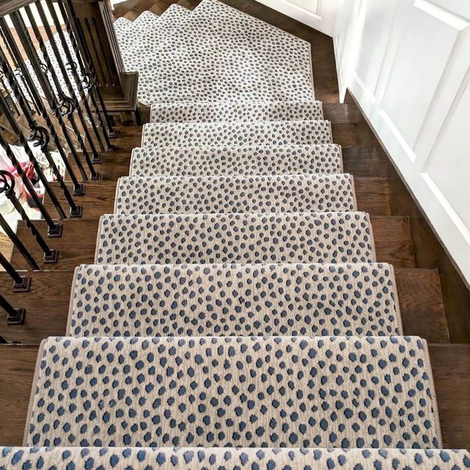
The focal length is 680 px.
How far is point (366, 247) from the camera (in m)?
1.866
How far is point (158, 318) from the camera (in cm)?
164.2
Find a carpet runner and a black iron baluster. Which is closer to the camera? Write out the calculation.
Carpet runner: pixel (233, 392), depth ≈ 143.2 cm
Black iron baluster: pixel (42, 78), depth ≈ 185.1 cm
Comparison: 143.2 < 185.1
Closer: carpet runner
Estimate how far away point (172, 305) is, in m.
1.652
